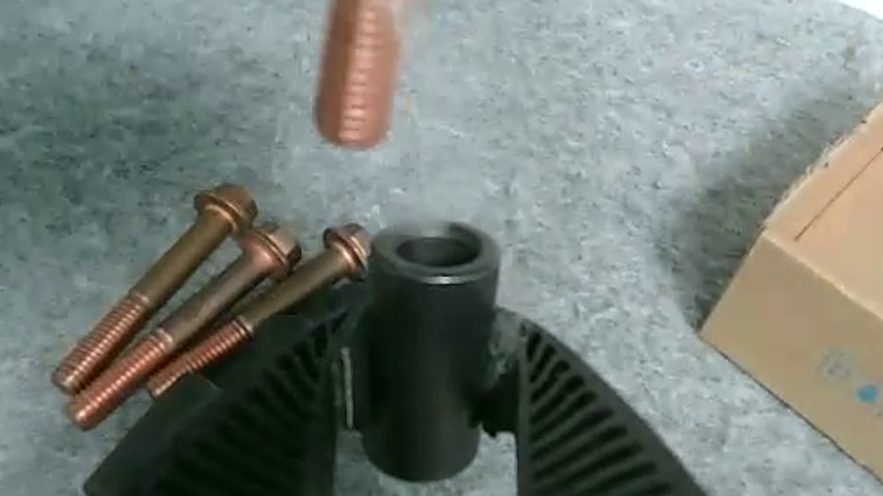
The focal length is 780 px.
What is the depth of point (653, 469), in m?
0.090
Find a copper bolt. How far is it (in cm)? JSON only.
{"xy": [227, 209], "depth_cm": 24.1}
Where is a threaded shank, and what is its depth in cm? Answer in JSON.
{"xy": [114, 331], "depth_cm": 21.1}
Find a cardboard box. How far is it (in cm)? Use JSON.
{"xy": [864, 301], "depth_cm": 20.3}
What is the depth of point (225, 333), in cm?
21.7
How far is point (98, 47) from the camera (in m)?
0.305
